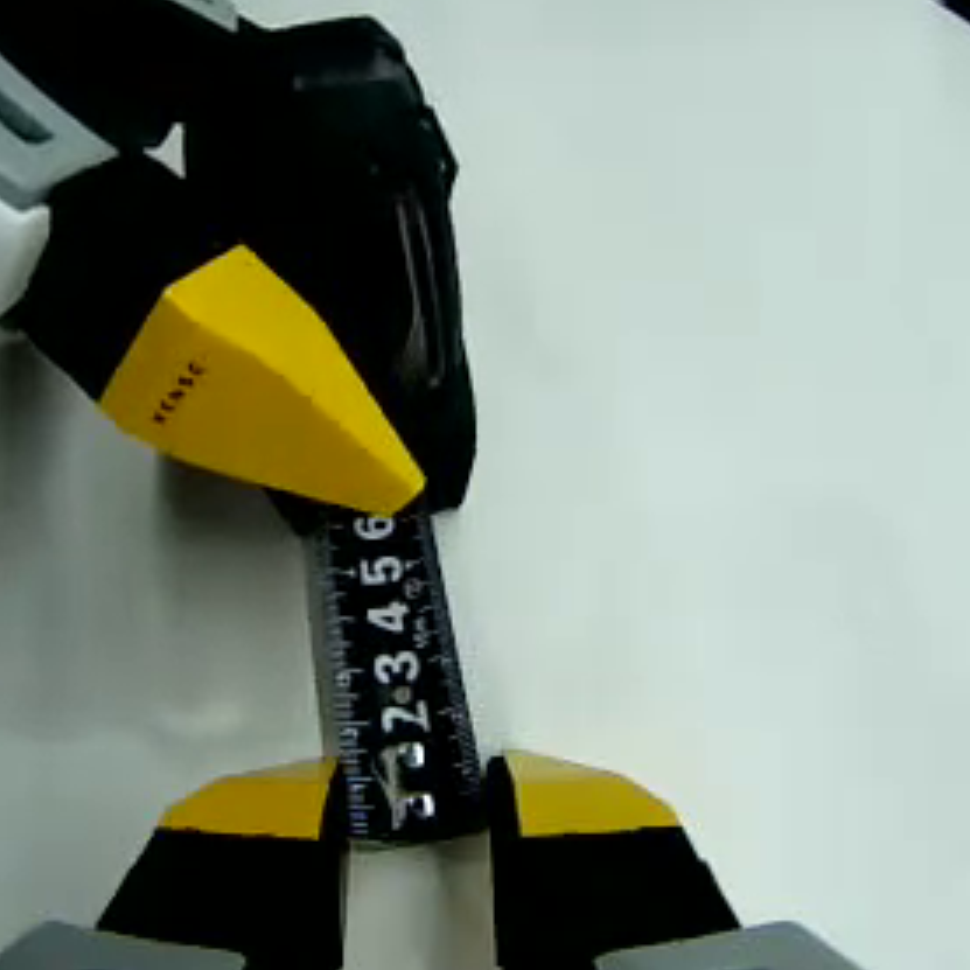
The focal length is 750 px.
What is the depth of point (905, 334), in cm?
17.6
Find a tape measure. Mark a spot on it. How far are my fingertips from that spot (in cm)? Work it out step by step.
Where the fingertips would meet: pixel (419, 752), depth ≈ 12.5 cm
Tape measure: pixel (393, 705), depth ≈ 11.8 cm
Forward = object depth − fingertip depth = 11.8 − 12.5 = -0.7 cm
Right of the fingertips ≈ -0.5 cm
Down from the fingertips ≈ -1.3 cm
Total distance = √(forward² + right² + down²) = √((-0.7)² + (-0.5)² + (-1.3)²) = 1.6 cm
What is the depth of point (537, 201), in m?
0.219
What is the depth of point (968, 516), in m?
0.141
